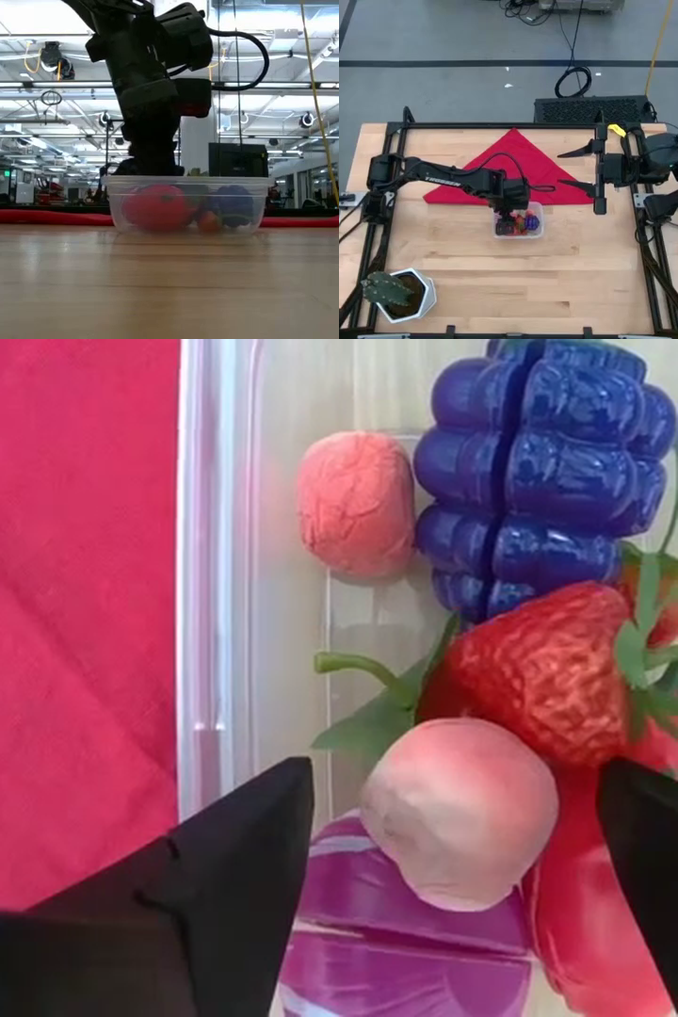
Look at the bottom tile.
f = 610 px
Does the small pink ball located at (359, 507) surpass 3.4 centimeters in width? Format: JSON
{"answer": false}
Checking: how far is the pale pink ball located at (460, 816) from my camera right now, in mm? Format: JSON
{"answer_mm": 89}
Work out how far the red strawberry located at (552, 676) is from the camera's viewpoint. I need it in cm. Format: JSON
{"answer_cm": 10}
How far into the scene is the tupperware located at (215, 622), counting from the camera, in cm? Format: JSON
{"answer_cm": 14}
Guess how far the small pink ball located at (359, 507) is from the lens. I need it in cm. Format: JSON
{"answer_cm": 12}
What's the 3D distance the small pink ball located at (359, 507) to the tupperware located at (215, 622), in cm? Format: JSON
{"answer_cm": 4}
